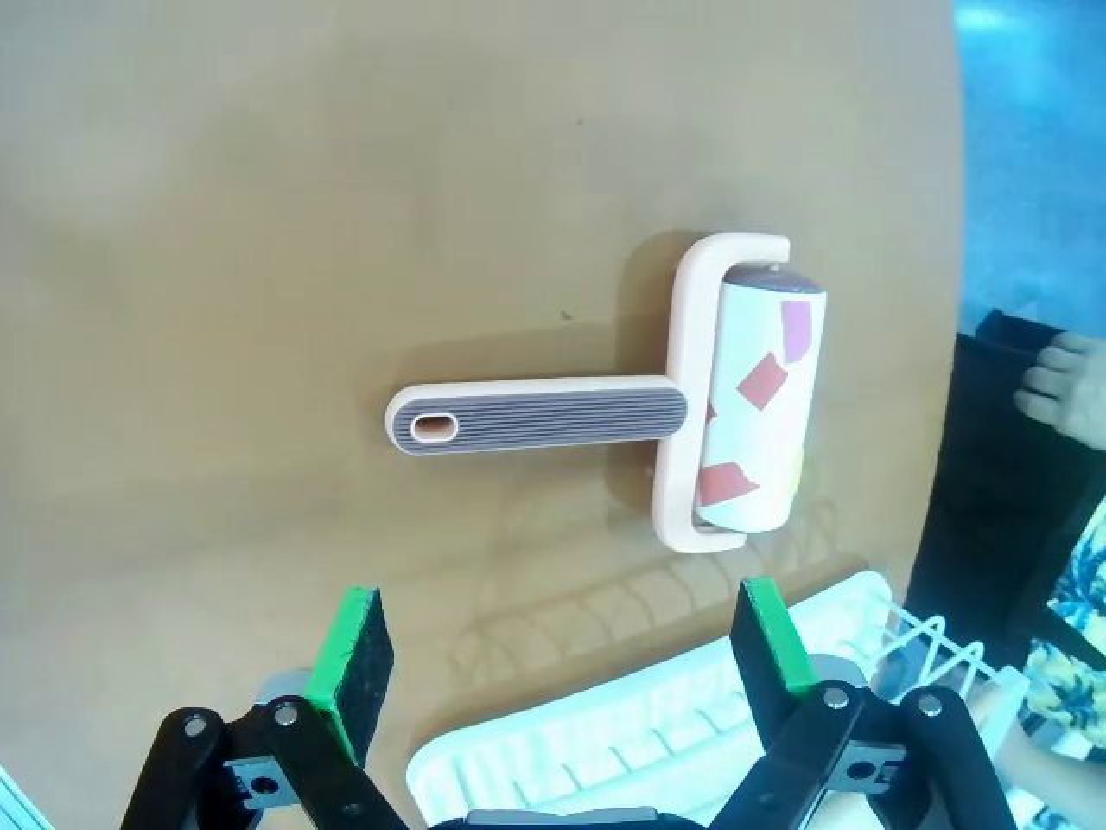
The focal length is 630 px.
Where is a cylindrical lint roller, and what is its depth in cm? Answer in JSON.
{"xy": [769, 306], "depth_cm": 22.1}
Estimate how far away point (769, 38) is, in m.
0.225
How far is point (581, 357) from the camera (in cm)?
24.4
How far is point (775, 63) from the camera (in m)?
0.230
